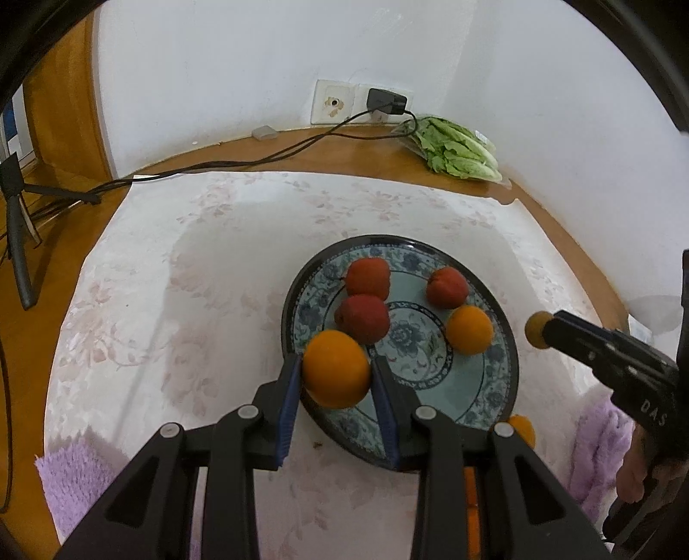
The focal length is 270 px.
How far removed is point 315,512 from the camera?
0.104 metres

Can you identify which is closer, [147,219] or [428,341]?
[428,341]

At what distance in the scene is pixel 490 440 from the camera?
6.3 cm

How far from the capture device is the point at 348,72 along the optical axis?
34.5 cm

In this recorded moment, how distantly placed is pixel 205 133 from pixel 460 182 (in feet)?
1.363

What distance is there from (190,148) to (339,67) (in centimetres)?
28.4

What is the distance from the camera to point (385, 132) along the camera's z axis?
1.491 feet

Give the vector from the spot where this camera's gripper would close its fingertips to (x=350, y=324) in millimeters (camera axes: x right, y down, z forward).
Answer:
(10, -18, 17)

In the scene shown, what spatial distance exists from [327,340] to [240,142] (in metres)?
0.359

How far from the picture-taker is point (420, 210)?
0.287 metres

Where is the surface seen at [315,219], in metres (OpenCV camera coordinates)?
(-0.017, -0.070, 0.239)

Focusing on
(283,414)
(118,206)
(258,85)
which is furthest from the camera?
(258,85)

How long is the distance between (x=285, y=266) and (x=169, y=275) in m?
0.092

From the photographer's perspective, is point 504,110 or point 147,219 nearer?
point 147,219

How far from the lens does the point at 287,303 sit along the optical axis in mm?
154

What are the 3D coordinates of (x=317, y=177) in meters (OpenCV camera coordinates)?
(-0.019, -0.141, 0.295)

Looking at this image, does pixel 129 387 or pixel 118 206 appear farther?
pixel 118 206

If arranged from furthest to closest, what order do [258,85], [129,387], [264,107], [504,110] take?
[504,110] > [264,107] > [258,85] > [129,387]

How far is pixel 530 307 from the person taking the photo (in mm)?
227

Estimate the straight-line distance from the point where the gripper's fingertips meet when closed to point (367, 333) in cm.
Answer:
2.9

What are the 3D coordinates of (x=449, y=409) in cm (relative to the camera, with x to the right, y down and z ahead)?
(7.5, 7.4, 14.8)

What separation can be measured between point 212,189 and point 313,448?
0.855 feet

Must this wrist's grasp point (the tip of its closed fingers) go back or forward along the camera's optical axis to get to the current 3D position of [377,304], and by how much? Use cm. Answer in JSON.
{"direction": "forward", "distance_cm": 2.0}

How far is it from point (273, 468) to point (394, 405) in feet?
0.149

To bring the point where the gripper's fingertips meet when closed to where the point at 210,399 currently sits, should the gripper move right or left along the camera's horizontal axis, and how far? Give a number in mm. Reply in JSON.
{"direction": "left", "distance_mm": 70}

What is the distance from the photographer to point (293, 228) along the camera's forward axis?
22.8cm

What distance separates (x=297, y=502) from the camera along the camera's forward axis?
0.106m
